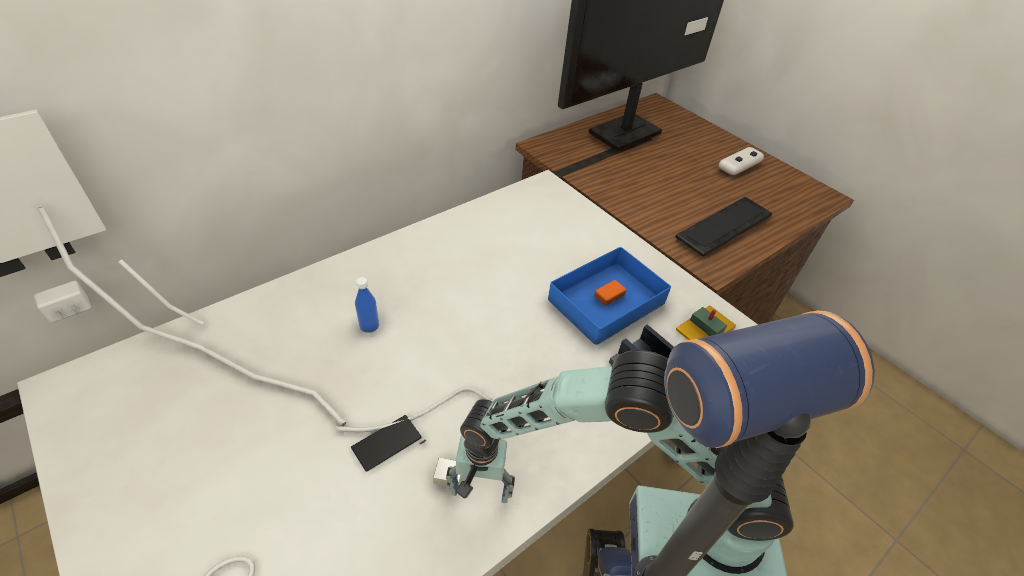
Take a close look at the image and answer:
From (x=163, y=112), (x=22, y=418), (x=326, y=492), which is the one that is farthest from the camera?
(x=22, y=418)

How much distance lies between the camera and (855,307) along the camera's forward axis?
8.572 feet

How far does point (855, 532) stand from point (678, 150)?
161.7 cm

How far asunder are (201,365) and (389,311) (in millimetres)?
501

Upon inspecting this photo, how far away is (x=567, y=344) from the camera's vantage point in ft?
5.168

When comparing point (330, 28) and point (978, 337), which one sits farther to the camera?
point (978, 337)

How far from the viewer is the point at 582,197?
81.68 inches

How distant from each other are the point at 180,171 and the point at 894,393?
290.7cm

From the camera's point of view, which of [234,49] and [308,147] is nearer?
[234,49]

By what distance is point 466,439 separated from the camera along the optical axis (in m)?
1.022

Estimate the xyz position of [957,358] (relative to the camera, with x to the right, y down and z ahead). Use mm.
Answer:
(1881, 298, 2345)

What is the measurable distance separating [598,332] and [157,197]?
4.421ft

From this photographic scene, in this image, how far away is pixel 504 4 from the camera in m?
1.992

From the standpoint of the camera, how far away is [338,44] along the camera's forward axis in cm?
170.3

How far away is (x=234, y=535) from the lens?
1.157m

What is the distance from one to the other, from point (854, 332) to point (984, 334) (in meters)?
2.239

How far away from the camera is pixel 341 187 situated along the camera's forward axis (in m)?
2.027

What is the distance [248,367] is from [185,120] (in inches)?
28.53

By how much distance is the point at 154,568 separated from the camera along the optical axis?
43.44 inches

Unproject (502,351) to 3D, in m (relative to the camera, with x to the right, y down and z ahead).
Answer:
(-0.026, 0.176, 1.542)

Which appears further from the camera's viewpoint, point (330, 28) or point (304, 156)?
point (304, 156)

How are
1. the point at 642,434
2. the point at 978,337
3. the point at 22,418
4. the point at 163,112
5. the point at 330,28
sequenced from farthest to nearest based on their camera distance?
the point at 978,337 → the point at 22,418 → the point at 330,28 → the point at 163,112 → the point at 642,434

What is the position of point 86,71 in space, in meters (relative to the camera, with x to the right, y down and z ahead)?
(-1.038, -0.528, 1.355)
